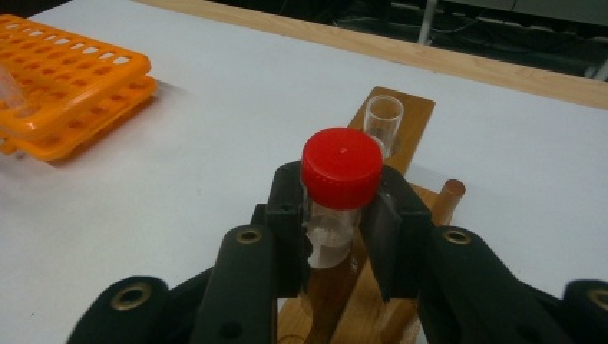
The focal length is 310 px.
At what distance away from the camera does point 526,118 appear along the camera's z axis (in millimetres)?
287

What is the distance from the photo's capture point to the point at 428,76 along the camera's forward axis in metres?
0.339

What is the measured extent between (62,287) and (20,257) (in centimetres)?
4.5

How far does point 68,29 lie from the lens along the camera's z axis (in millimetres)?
453

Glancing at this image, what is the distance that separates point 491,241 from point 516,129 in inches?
5.08

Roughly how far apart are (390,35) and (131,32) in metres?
1.580

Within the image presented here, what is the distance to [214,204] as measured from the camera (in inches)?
9.18

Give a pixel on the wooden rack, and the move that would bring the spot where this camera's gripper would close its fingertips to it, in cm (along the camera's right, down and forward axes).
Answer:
(415,119), offset (4.8, -3.3, 4.7)

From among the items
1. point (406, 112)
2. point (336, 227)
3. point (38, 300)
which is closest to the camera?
point (336, 227)

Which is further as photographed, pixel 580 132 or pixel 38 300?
pixel 580 132

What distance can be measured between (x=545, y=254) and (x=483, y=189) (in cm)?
5.7

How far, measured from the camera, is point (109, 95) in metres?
0.272

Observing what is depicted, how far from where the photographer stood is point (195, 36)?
1.390 ft

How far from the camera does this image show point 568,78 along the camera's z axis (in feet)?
1.187

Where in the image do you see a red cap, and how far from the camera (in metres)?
[342,166], 0.069 metres

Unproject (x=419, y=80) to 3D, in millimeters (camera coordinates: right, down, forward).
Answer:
(125, -97, 334)

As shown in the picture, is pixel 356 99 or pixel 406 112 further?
pixel 356 99

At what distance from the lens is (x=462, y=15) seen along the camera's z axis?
1835mm

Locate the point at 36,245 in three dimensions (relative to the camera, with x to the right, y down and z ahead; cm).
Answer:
(-18.5, 5.2, 21.4)
